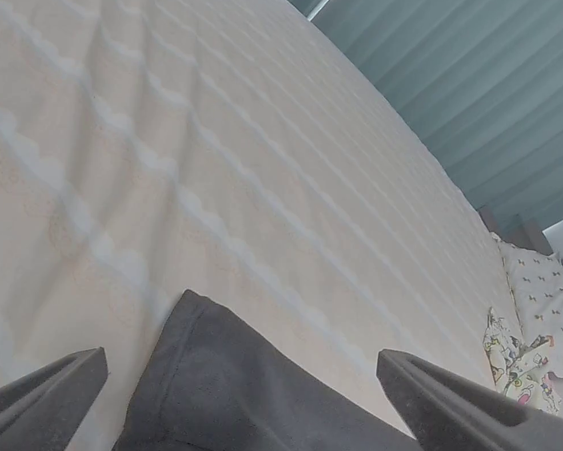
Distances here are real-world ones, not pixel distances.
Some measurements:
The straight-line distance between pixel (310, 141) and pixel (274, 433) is 13.7 in.
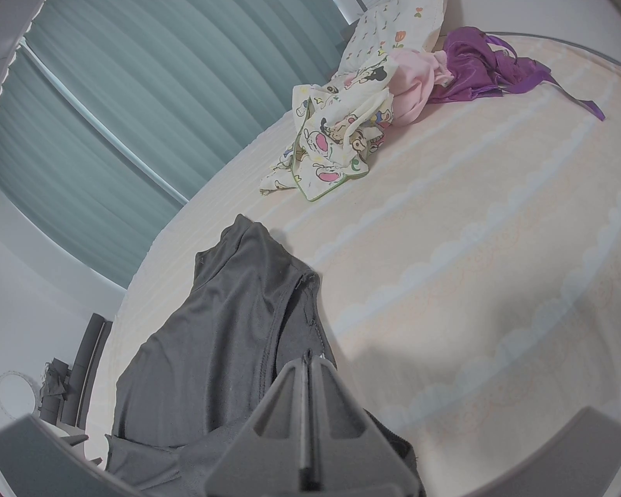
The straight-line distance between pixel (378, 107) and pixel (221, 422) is 14.8 in.
